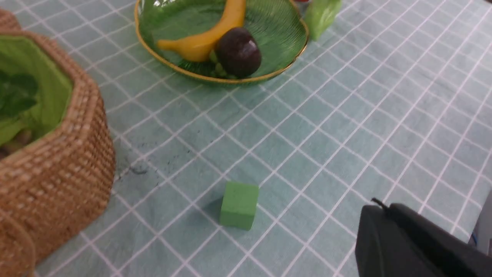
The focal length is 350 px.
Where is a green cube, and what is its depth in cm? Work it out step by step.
Pixel: (239, 210)
Endpoints: (234, 227), (242, 183)
Apparent size = sqrt((242 - 234)^2 + (227 - 183)^2) = 45 px
Physical size: about 4.8 cm
Depth = focal length * physical size / apparent size = 350 * 4.8 / 45 = 37.3 cm
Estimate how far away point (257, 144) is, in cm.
45.3
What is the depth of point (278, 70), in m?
0.53
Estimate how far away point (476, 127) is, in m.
0.54
